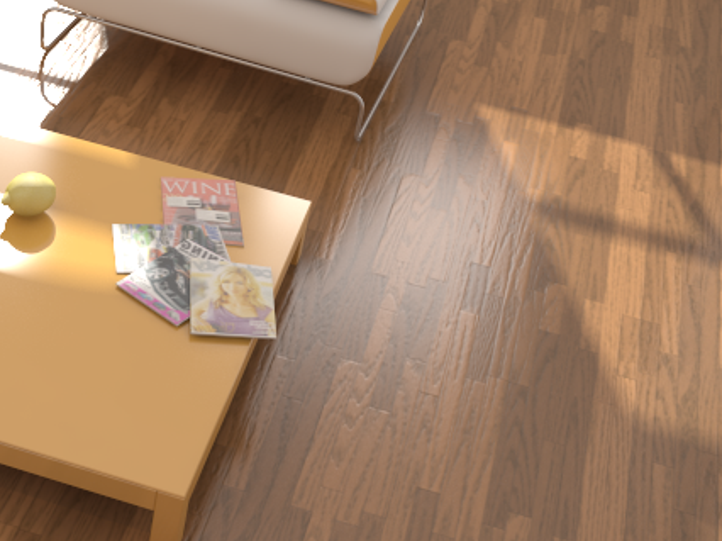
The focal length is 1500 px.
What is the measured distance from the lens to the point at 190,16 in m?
3.80

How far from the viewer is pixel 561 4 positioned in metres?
4.85

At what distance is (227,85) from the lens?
4.06m

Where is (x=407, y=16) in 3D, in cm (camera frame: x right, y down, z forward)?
(14, -77, 459)

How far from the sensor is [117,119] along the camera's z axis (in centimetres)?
381

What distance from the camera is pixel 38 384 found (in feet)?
8.99

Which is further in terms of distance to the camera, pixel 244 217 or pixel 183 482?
pixel 244 217

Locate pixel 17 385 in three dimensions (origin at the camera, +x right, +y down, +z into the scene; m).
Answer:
(-0.63, 0.21, 2.72)

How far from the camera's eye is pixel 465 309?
3442 millimetres

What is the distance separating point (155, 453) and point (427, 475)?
596mm

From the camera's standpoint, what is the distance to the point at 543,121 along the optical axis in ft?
13.8

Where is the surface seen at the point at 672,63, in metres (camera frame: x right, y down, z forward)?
(0.93, -0.62, 4.64)

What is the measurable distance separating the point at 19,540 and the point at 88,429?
0.75ft

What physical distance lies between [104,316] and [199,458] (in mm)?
422

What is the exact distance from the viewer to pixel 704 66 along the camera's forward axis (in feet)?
15.3

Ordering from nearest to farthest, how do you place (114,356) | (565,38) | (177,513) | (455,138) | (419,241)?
(177,513) < (114,356) < (419,241) < (455,138) < (565,38)

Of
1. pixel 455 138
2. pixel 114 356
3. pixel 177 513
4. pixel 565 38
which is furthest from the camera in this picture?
pixel 565 38

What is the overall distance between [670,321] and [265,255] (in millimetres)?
989

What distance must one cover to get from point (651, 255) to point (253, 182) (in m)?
0.99

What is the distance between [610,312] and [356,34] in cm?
92

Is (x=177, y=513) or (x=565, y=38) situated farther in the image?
(x=565, y=38)

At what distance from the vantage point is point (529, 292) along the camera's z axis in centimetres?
354
